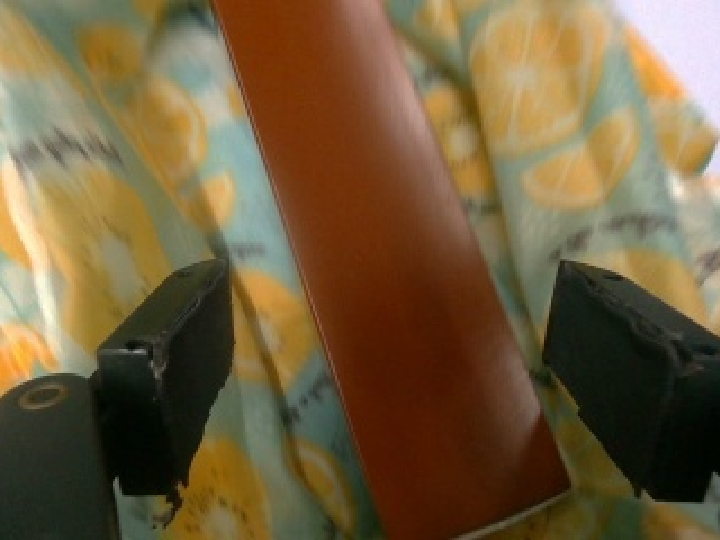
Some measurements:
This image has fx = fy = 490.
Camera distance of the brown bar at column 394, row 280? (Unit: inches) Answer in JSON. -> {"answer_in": 5.1}
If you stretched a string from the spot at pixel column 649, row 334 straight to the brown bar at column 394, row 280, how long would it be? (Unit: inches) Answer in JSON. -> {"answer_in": 2.6}
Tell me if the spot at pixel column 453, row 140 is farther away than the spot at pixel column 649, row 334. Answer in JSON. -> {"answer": true}
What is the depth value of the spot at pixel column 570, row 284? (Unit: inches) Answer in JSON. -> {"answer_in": 3.6}
